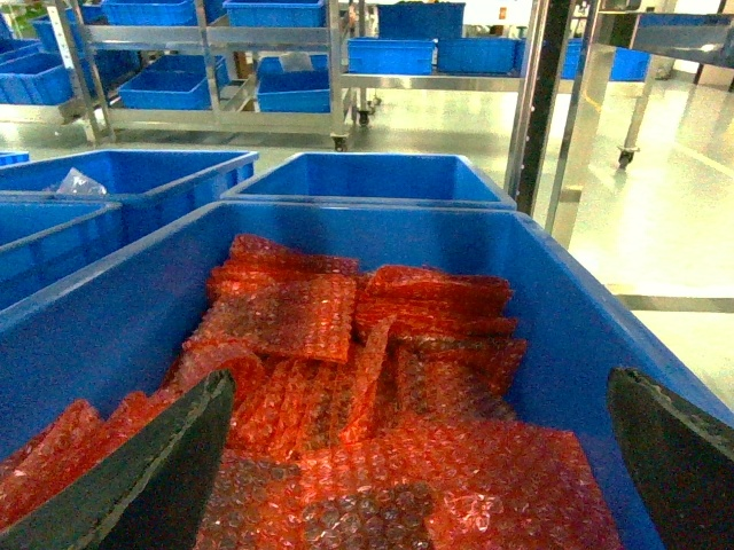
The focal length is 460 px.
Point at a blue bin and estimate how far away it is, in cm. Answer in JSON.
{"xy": [350, 178], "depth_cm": 95.9}
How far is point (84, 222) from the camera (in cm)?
44.9
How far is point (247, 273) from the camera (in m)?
0.462
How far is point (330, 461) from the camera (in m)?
0.253
